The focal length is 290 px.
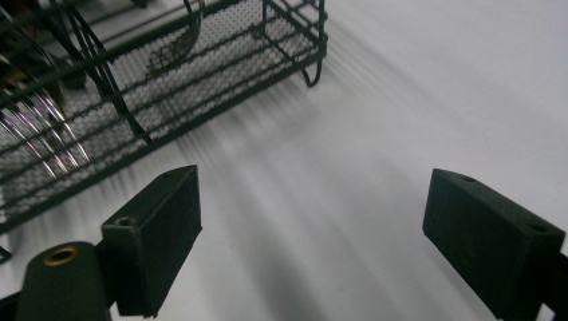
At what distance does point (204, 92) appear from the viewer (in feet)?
0.615

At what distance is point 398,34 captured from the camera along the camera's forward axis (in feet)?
0.662

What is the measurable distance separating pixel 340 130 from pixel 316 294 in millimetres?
88

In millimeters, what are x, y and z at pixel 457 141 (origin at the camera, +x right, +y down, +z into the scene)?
(94, -10, 157)

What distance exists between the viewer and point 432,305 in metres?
0.121

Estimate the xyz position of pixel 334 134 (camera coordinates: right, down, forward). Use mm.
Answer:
(29, -15, 166)

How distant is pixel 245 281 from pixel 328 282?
3.7cm

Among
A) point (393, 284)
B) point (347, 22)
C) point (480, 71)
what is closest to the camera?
point (393, 284)

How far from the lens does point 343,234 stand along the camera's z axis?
0.138 m

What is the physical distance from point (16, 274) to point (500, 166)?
242mm

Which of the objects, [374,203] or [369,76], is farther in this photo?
[369,76]

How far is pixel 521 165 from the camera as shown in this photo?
0.147 metres

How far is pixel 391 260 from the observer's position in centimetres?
13.1

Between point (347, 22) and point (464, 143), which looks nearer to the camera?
point (464, 143)

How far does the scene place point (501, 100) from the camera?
0.167 meters

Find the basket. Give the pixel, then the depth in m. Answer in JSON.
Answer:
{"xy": [201, 74], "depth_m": 0.198}

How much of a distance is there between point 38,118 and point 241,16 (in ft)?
0.497

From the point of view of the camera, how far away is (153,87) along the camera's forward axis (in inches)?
7.73
